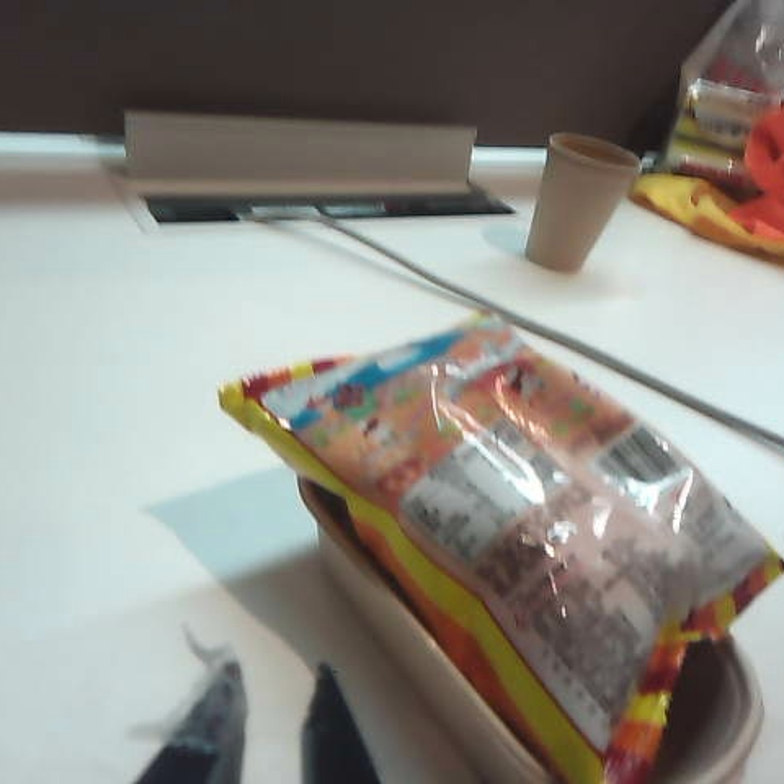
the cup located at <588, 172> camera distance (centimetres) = 60
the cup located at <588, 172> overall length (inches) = 5
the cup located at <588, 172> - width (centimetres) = 6
